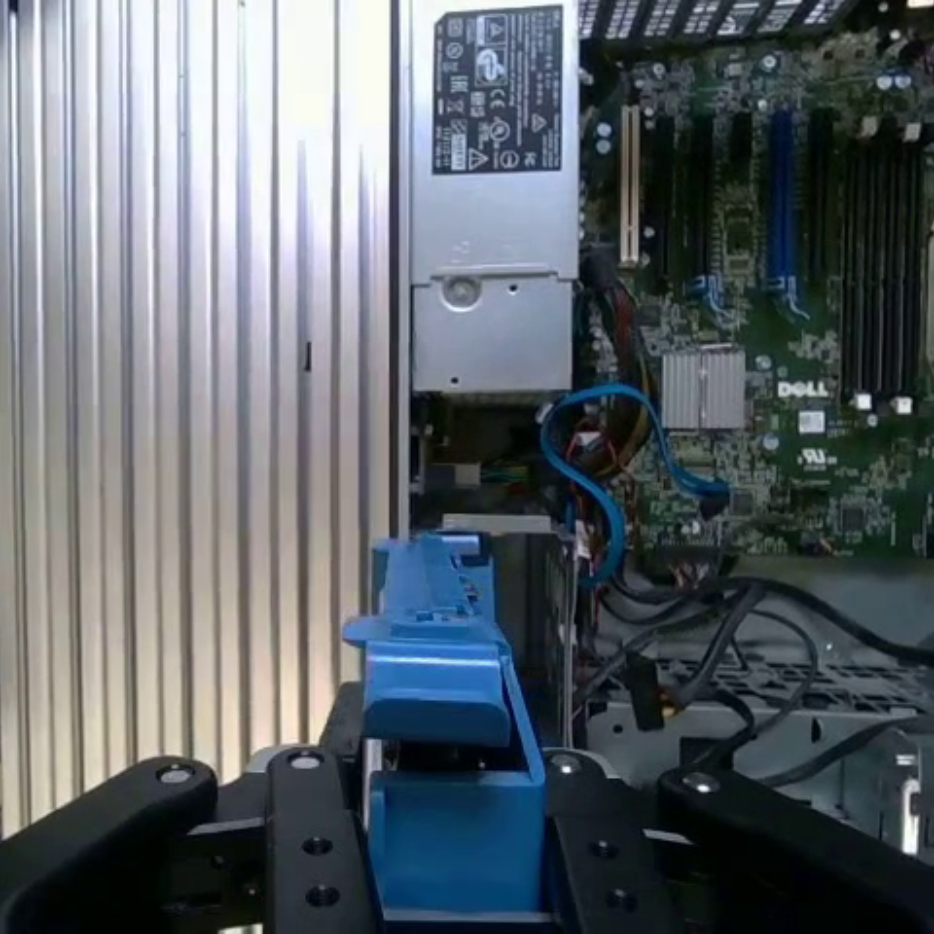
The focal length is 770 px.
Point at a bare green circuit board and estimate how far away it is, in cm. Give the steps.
Location: (839, 467)
Edges: (781, 49), (781, 553)
Span in the image = 553 − 49 = 504 px
True span ≈ 27.8 cm
Depth = focal length × true span / span in the image = 770 × 27.8 / 504 = 42.5 cm
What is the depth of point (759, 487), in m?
0.431
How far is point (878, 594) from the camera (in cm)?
43.6
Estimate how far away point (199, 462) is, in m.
0.484
